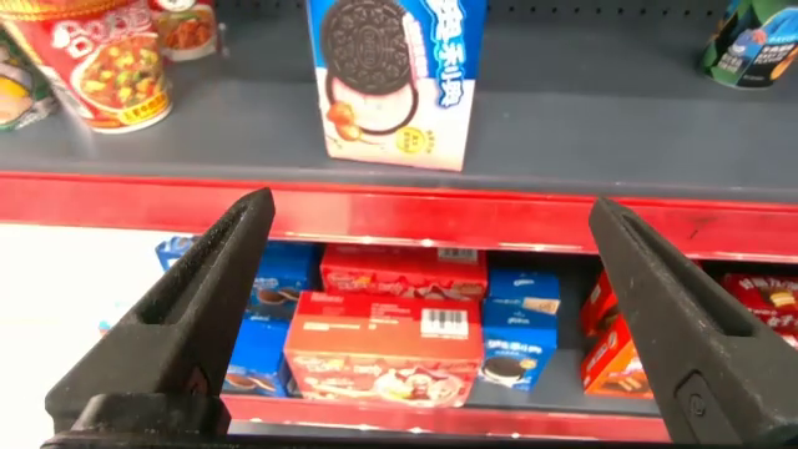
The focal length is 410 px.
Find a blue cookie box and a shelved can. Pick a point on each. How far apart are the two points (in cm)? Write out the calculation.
Blue cookie box: pixel (519, 329), depth ~ 53.4 cm
Shelved can: pixel (87, 39), depth ~ 27.2 cm
Offset across the image ~ 45.0 cm
Depth offset = 53.4 - 27.2 = 26.2 cm
Total distance = sqrt(offset across the image**2 + depth offset**2) = sqrt(45.0**2 + 26.2**2) = 52.1 cm
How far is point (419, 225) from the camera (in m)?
0.282
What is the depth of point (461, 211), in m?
0.273
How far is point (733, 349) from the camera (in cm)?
7.4
